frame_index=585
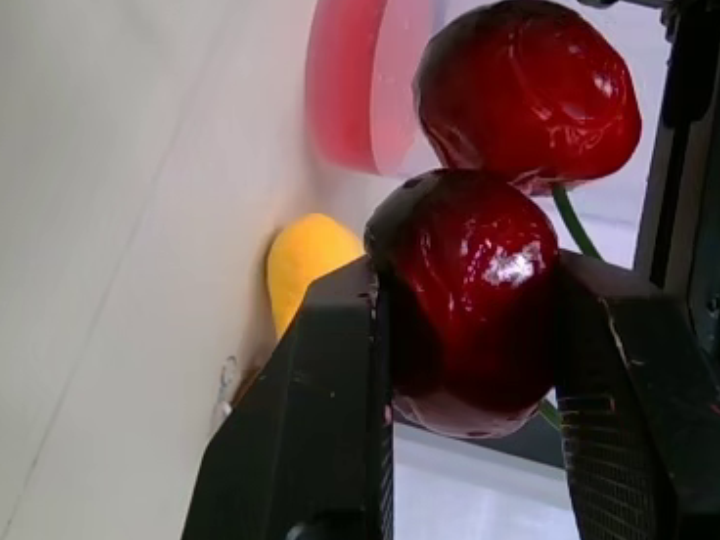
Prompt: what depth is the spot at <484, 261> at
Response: approximately 9.1 cm

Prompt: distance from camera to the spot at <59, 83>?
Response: approximately 26.8 cm

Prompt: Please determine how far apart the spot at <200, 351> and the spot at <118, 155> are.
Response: approximately 14.1 cm

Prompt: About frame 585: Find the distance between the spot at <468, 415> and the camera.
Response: approximately 9.4 cm

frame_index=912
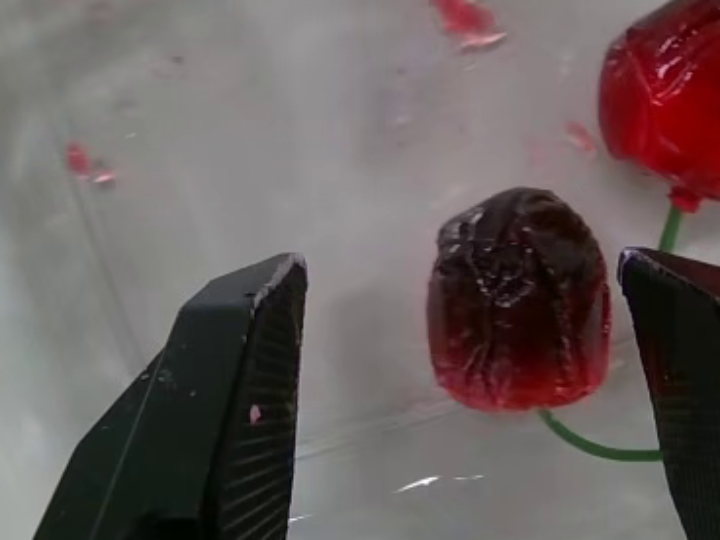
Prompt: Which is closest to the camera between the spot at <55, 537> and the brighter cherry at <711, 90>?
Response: the spot at <55, 537>

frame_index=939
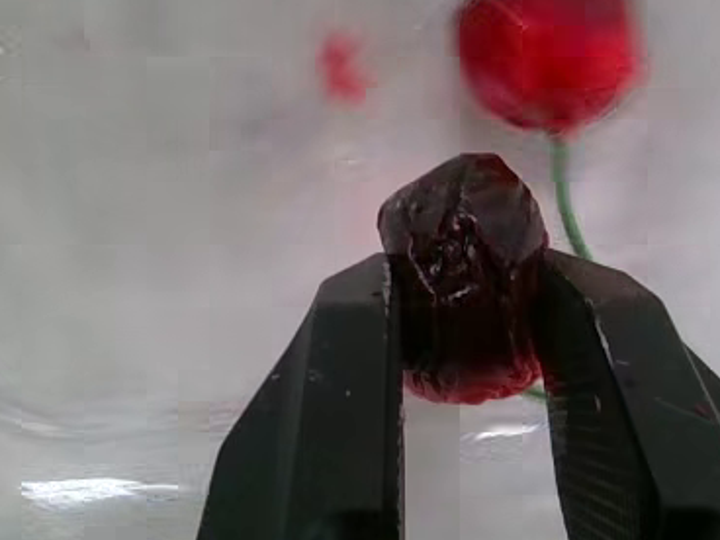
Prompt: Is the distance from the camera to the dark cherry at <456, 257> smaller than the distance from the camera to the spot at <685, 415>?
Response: no

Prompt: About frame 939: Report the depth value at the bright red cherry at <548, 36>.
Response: approximately 12.7 cm

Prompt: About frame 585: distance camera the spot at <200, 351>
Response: approximately 41.9 cm

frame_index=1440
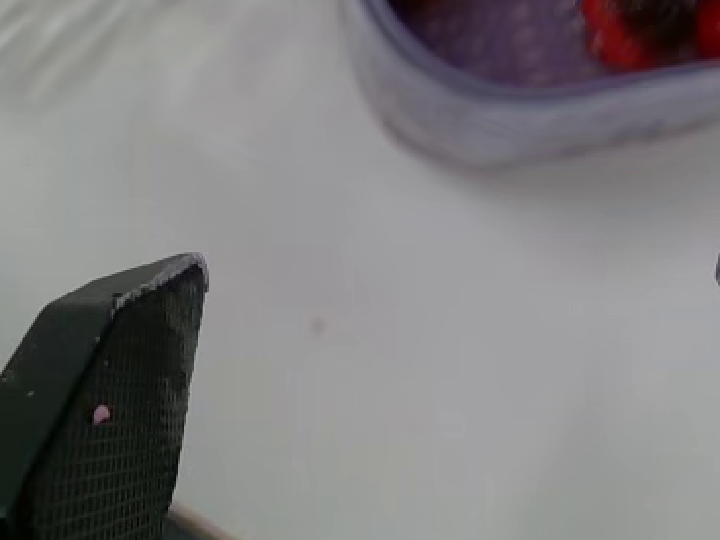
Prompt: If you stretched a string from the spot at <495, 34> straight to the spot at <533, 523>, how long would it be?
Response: approximately 14.7 cm

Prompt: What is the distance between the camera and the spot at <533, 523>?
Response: approximately 22.6 cm

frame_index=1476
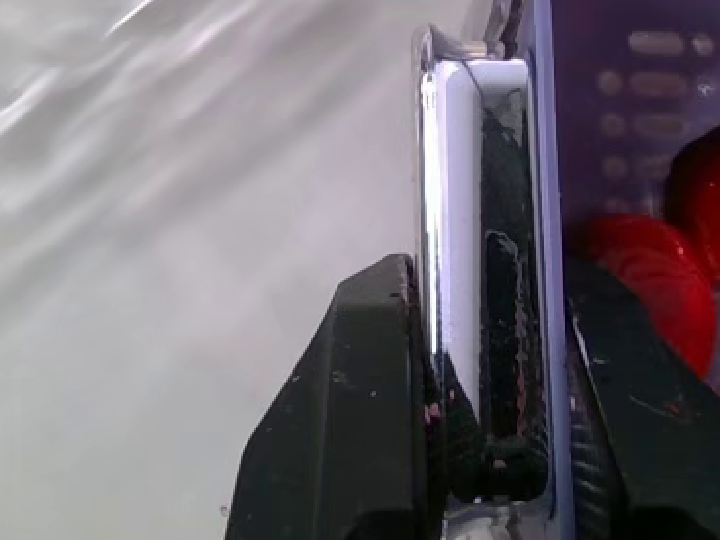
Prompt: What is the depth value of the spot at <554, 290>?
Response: approximately 6.9 cm

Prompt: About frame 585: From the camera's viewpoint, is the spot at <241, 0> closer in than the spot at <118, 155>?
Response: no

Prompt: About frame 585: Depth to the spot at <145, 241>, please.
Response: approximately 34.3 cm

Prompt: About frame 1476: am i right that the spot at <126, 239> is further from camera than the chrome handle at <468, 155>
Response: yes

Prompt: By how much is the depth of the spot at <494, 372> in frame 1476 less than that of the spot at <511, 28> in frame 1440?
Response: 16.4 cm

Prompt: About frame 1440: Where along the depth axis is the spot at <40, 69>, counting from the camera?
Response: approximately 24.3 cm

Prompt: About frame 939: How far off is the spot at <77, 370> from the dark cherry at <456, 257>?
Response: approximately 7.6 cm

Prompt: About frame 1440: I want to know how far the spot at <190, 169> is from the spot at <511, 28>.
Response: approximately 10.9 cm

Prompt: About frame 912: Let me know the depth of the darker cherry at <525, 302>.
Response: approximately 9.8 cm

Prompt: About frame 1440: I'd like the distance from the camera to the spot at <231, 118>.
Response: approximately 24.1 cm

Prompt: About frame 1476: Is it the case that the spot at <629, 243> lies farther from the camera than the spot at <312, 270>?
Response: no

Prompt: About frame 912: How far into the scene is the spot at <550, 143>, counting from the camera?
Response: approximately 11.7 cm

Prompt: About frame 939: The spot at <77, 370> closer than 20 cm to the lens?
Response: yes

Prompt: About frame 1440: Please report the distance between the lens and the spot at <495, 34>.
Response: approximately 23.2 cm

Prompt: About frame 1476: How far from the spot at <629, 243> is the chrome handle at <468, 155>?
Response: approximately 5.3 cm

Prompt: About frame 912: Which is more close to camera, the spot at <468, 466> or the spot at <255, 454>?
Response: the spot at <255, 454>

